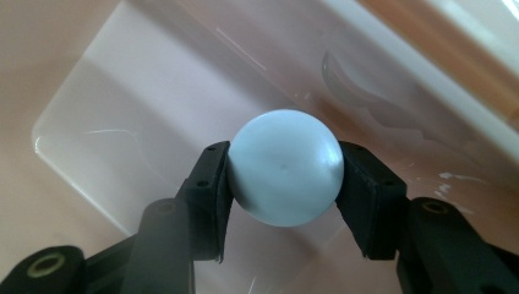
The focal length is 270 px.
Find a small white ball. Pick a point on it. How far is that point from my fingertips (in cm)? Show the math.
Where the fingertips would meet: pixel (279, 167), depth ≈ 11.2 cm
Small white ball: pixel (285, 153), depth ≈ 8.9 cm
Ahead = object depth - fingertip depth = 8.9 - 11.2 = -2.3 cm
Right of the fingertips ≈ 0.0 cm
Down from the fingertips ≈ -0.6 cm
Straight-line distance = √(ahead² + right² + down²) = √((-2.3)² + 0.0² + (-0.6)²) = 2.4 cm
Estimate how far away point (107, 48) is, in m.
0.175
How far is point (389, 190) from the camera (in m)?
0.073
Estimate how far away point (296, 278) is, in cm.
17.7
